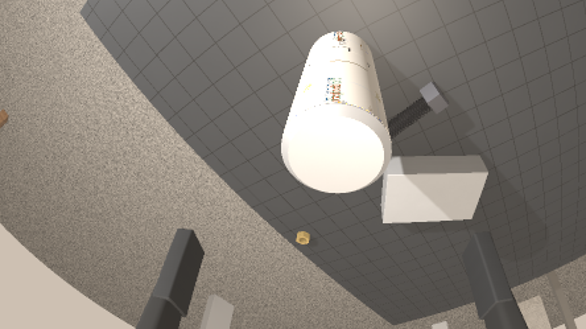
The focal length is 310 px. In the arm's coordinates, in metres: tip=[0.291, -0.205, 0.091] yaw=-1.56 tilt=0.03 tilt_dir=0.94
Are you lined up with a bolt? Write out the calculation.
Bolt: at (419, 109)
Going straight down, the gripper lands at: (336, 170)
Offset right in the image ~ 0.068 m
Offset up in the image ~ -0.027 m (measured parallel to the ground, though from here the point appears above the landing spot)
Image right, in the arm's axes = (cos(yaw), sin(yaw)) = (cos(-1.56), sin(-1.56)) = (0.011, -1.000)
Image up, in the arm's axes = (-sin(yaw), cos(yaw)) = (1.000, 0.011)
Move = offset right * image right + offset up * image up = 0.068 * (0.011, -1.000) + (-0.027) * (1.000, 0.011) = (-0.026, -0.068) m
New position = tip + move = (0.291, -0.205) + (-0.026, -0.068) = (0.265, -0.273) m
Length of the move = sqrt((-0.026)**2 + (-0.068)**2) = 0.073 m
Lined up (within 0.02 m)? 0.073 >= 0.02, so no
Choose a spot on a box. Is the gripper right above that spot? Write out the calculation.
Box: at (432, 188)
Going straight down, the gripper lands at: (336, 170)
Offset right in the image ~ 0.094 m
Offset up in the image ~ -0.108 m
Image right, in the arm's axes = (cos(yaw), sin(yaw)) = (cos(-1.56), sin(-1.56)) = (0.011, -1.000)
Image up, in the arm's axes = (-sin(yaw), cos(yaw)) = (1.000, 0.011)
Move = offset right * image right + offset up * image up = 0.094 * (0.011, -1.000) + (-0.108) * (1.000, 0.011) = (-0.107, -0.095) m
New position = tip + move = (0.291, -0.205) + (-0.107, -0.095) = (0.184, -0.300) m
Length of the move = sqrt((-0.107)**2 + (-0.095)**2) = 0.143 m
Lined up (within 0.02 m)? 0.143 >= 0.02, so no
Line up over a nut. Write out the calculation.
Nut: at (302, 237)
Going straight down, the gripper lands at: (336, 170)
Offset right in the image ~ -0.043 m
Offset up in the image ~ -0.217 m
Image right, in the arm's axes = (cos(yaw), sin(yaw)) = (cos(-1.56), sin(-1.56)) = (0.011, -1.000)
Image up, in the arm's axes = (-sin(yaw), cos(yaw)) = (1.000, 0.011)
Move = offset right * image right + offset up * image up = -0.043 * (0.011, -1.000) + (-0.217) * (1.000, 0.011) = (-0.217, 0.041) m
New position = tip + move = (0.291, -0.205) + (-0.217, 0.041) = (0.074, -0.164) m
Length of the move = sqrt((-0.217)**2 + 0.041**2) = 0.221 m
Lined up before moving (within 0.02 m)? 0.221 >= 0.02, so no
